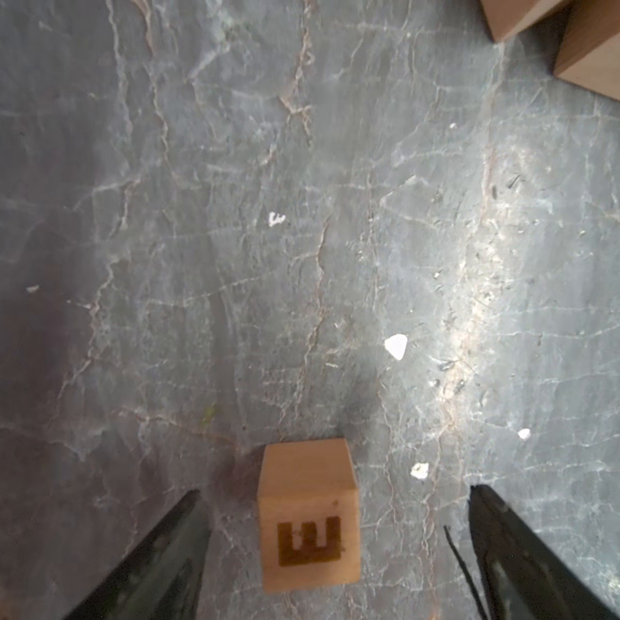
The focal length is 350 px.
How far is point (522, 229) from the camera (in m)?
0.12
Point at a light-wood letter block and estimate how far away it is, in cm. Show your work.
Position in the image: (306, 494)
Endpoints: (259, 517), (358, 512)
Span in pixels = √((358 - 259)² + (517 - 512)²) = 99 px
Real span ≈ 2.8 cm
Distance from the camera = focal length · real span / span in pixels = 350 · 2.8 / 99 = 9.9 cm
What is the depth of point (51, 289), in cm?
11.1
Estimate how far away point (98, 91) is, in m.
0.10
